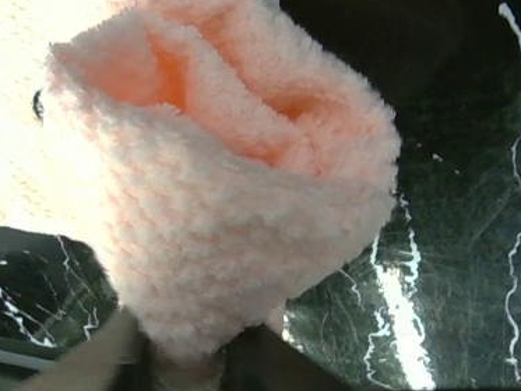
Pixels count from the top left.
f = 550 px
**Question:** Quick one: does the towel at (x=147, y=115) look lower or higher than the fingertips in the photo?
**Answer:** higher

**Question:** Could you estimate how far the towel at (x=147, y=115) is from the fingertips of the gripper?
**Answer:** 65 millimeters

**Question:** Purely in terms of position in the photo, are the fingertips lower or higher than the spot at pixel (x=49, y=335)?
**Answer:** higher

